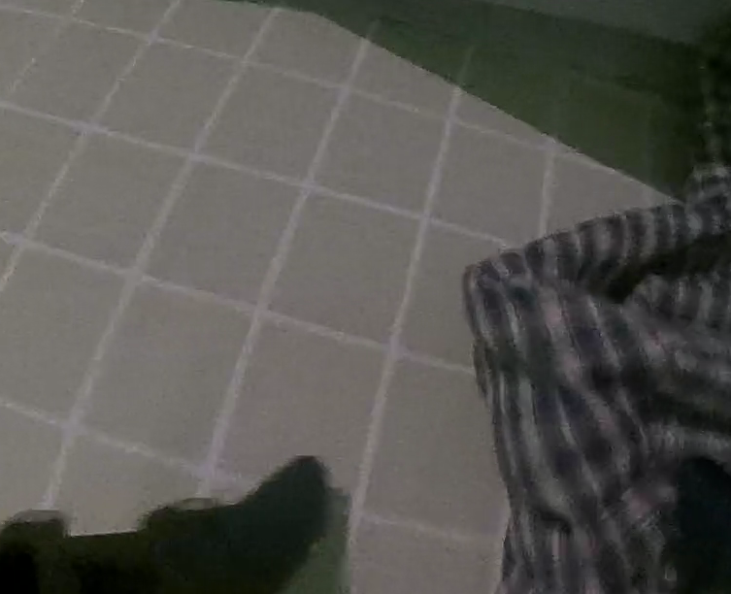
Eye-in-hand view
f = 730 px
<question>I'd like to know which is nearer the camera: point 67,586 or point 239,60.</question>
<answer>point 67,586</answer>
<question>Is it more than 0.3 meters from the camera to point 96,496? Write 1 for yes and 0 for no.</question>
<answer>0</answer>
<question>What is the distance between the camera and point 241,290 in m? Just the number.</question>
<answer>0.201</answer>
<question>Estimate how far from the lens point 634,180 is. [m] Just the number.</question>
<answer>0.242</answer>
<question>Is it more than 0.1 meters from the camera to point 360,528? Write 1 for yes and 0 for no.</question>
<answer>1</answer>
<question>0.1 meters: is point 372,473 farther than that from the camera? Write 1 for yes and 0 for no.</question>
<answer>1</answer>
<question>Point 67,586 is how far from point 372,473 in m? Just the number.</question>
<answer>0.108</answer>
